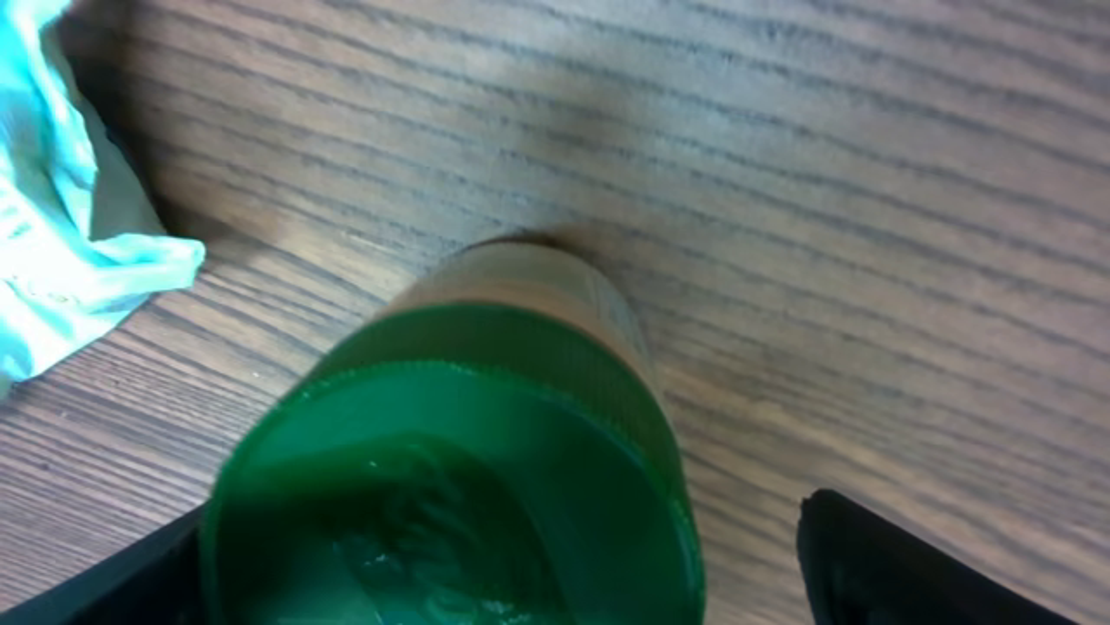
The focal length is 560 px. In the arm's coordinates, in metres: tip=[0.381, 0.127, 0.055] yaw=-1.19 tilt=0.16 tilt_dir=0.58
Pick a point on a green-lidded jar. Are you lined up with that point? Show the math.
Green-lidded jar: pixel (453, 486)
Going straight down, the gripper lands at: (557, 379)
Offset right in the picture ≈ -0.011 m
Offset up in the picture ≈ 0.022 m, ignoring height (the point only appears below the landing spot because of the viewpoint)
Picture right, in the arm's axes = (cos(yaw), sin(yaw)) = (cos(-1.19), sin(-1.19)) = (0.372, -0.928)
Picture up, in the arm's axes = (-sin(yaw), cos(yaw)) = (0.928, 0.372)
Move = offset right · picture right + offset up · picture up = -0.011 · (0.372, -0.928) + 0.022 · (0.928, 0.372) = (0.016, 0.018) m
Goal = tip + move = (0.381, 0.127) + (0.016, 0.018) = (0.397, 0.145) m
Length of the move = √(0.016² + 0.018²) = 0.024 m
Lined up (within 0.02 m)? 0.024 ≥ 0.02, so no
